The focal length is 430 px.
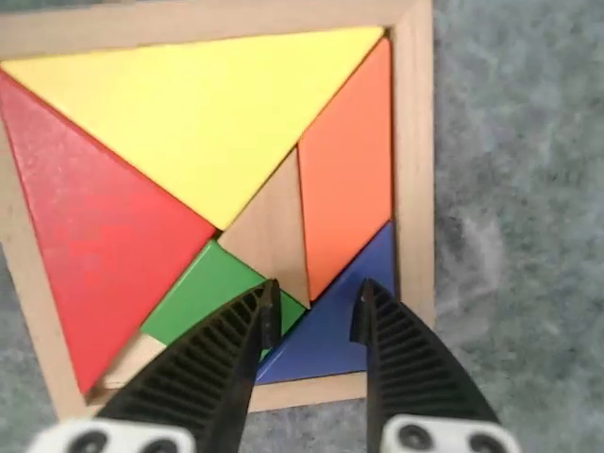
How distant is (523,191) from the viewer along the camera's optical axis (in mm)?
136

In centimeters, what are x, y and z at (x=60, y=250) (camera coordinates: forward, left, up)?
(12.5, 6.8, -0.8)

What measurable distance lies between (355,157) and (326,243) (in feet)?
0.091

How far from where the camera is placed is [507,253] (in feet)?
0.466

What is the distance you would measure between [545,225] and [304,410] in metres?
0.104

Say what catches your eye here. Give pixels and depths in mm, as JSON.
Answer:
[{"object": "square wooden tray", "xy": [415, 142], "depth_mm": 124}, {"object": "orange parallelogram", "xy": [344, 170], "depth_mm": 125}, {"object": "large yellow triangle", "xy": [208, 113], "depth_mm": 118}, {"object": "large red triangle", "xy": [85, 236], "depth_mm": 124}]

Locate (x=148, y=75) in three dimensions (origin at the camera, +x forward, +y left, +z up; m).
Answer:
(0.115, 0.040, 0.039)

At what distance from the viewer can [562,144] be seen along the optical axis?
13.2 centimetres

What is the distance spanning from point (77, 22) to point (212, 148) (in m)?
0.046

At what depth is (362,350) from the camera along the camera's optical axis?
14.4 cm

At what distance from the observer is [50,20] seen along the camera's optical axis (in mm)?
111

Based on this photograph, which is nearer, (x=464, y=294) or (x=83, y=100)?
(x=83, y=100)

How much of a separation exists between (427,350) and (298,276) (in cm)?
4.9

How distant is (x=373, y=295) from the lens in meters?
0.117

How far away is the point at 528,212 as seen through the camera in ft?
0.453

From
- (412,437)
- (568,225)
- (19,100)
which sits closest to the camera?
(412,437)

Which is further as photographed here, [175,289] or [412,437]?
[175,289]

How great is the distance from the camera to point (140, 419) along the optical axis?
0.257 feet
